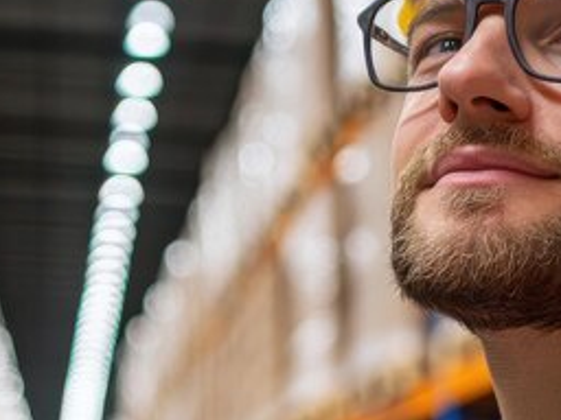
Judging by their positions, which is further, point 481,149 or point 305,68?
point 305,68

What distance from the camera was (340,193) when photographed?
527 cm

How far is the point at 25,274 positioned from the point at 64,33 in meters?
11.3

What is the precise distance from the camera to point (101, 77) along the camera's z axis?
13.9m

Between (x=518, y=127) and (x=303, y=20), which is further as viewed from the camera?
(x=303, y=20)

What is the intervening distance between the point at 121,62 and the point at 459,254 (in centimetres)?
1228

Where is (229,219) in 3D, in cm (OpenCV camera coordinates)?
(-32, 6, 853)

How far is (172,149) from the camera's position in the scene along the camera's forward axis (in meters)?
16.2

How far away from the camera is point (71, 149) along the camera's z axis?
16370mm

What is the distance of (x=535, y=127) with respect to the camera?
1.34m

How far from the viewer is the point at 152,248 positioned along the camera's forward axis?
2098 cm

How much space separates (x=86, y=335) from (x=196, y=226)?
17880 millimetres

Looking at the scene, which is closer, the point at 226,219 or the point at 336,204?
the point at 336,204

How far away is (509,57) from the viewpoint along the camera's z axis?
1383 mm

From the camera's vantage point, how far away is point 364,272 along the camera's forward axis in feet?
15.4

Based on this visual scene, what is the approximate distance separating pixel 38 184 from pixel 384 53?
552 inches

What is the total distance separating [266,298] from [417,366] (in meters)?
2.90

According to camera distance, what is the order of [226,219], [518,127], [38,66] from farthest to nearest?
[38,66]
[226,219]
[518,127]

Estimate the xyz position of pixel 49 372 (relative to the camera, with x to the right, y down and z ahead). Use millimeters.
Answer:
(-5722, 4049, 34336)

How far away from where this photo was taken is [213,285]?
31.0 feet

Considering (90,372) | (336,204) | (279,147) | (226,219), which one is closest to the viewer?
(336,204)

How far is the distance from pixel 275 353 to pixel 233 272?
1.53 m

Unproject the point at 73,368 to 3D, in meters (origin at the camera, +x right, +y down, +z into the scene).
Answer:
(-5.08, 3.90, 33.99)
